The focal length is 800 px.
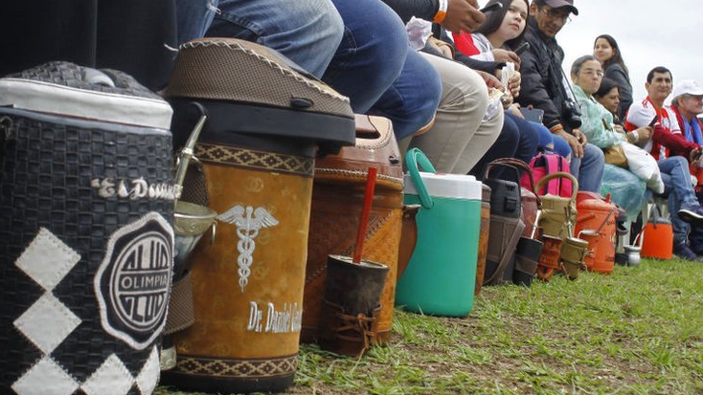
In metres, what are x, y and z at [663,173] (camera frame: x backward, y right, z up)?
(-7.93, 3.02, 0.24)

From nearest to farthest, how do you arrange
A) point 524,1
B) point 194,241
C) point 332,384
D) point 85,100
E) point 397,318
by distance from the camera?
point 85,100, point 194,241, point 332,384, point 397,318, point 524,1

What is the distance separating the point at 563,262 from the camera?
3.89 meters

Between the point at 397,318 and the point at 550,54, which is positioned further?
the point at 550,54

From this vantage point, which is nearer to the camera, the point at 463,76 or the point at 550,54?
the point at 463,76

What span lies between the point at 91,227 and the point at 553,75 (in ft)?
16.7

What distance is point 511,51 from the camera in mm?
5063

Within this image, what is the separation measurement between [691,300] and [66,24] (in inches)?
125

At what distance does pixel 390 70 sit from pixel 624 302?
5.18 ft

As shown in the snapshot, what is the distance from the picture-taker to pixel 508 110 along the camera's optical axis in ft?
14.1

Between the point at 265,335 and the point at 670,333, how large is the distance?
64.2 inches

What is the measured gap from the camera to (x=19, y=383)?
0.89 metres

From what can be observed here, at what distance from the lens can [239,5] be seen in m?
1.69

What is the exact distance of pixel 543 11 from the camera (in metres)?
5.81

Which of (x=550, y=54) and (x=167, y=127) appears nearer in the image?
(x=167, y=127)

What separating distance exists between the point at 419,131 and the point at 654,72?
6.85 m

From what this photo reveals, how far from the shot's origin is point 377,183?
1811mm

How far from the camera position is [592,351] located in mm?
2109

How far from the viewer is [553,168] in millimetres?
4375

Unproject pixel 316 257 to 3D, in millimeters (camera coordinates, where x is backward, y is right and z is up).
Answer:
(-1770, -78, -133)

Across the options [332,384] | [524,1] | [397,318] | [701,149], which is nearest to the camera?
[332,384]

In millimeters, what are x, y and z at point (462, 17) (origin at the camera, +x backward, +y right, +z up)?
(-2978, 411, 670)

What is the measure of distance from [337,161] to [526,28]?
3997mm
